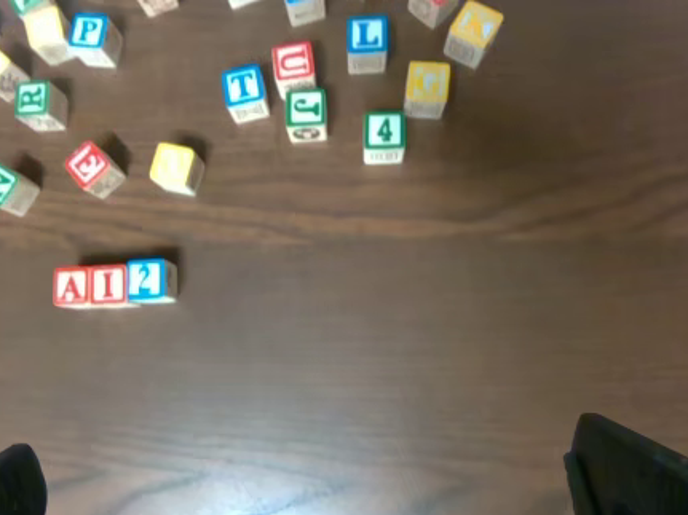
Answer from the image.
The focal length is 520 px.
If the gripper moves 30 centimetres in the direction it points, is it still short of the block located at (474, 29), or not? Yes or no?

yes

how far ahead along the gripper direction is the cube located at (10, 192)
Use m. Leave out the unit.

0.336

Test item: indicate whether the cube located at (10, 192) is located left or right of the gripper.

left

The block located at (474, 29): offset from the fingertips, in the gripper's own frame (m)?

right by 0.135; up by 0.085; forward by 0.357

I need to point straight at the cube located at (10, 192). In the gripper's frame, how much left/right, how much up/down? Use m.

left by 0.228; down by 0.033

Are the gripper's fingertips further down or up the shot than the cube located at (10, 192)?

down

